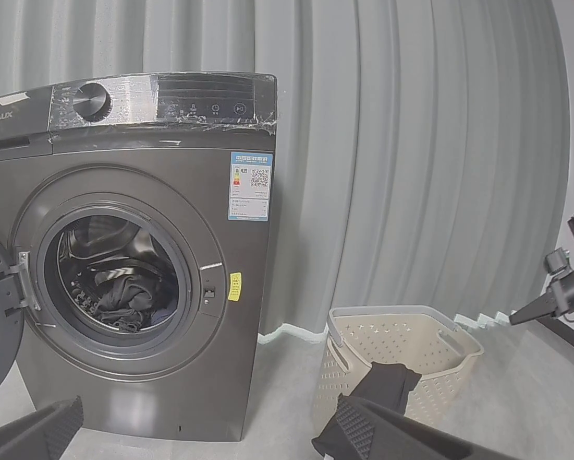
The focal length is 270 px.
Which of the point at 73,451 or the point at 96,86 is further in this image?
the point at 73,451

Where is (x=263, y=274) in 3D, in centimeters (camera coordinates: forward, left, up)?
(48.5, 4.2, -7.9)

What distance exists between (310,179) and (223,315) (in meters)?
0.748

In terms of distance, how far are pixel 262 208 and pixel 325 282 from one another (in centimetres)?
77.0

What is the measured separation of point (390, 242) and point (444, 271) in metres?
0.427

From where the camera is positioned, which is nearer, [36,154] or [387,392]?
[36,154]

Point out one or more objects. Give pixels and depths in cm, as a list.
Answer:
- machine (141, 178): 40.1 cm

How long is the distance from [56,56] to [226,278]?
3.440 ft

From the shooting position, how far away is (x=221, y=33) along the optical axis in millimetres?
829

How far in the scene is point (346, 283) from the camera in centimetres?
121.5

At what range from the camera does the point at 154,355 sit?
0.473 m

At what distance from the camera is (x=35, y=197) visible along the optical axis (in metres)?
0.353

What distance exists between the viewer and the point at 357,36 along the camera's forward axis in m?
0.948

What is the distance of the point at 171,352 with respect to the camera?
1.578 feet

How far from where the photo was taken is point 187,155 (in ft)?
1.332

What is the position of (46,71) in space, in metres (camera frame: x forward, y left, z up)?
(0.697, 0.857, 0.662)

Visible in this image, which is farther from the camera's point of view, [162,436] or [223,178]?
[162,436]

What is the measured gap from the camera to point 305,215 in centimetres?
113.7
